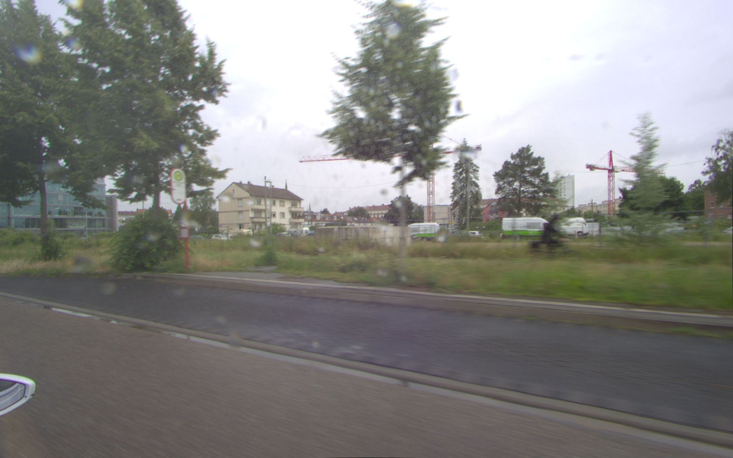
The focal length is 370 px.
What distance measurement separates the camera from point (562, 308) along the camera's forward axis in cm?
622

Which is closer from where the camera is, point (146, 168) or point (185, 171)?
point (146, 168)

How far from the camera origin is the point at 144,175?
1524cm

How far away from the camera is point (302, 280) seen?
10.3m

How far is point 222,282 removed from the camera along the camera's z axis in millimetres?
10201

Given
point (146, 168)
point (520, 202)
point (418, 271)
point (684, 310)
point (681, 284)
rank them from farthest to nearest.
point (520, 202) → point (146, 168) → point (418, 271) → point (681, 284) → point (684, 310)

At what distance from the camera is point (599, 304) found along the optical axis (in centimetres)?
665

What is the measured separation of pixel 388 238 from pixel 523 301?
19413 millimetres

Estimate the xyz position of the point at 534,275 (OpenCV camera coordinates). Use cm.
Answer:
(382, 86, 854)

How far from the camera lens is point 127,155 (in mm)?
12832

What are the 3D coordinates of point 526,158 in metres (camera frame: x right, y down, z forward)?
(30.63, -14.32, 72.09)

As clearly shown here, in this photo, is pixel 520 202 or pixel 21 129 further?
pixel 520 202

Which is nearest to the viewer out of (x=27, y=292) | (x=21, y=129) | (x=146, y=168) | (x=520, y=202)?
(x=27, y=292)

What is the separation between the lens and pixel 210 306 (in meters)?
7.82

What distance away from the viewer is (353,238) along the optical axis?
81.2 feet

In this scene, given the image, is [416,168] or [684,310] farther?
[416,168]

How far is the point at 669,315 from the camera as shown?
18.9 feet

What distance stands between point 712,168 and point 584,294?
206 ft

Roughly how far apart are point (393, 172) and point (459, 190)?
72.7 meters

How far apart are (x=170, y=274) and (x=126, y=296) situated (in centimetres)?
302

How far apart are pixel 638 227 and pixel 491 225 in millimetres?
54245

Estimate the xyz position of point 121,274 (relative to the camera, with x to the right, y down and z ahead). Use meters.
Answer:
(-8.43, 1.27, 12.84)

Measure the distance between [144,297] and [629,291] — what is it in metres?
10.6
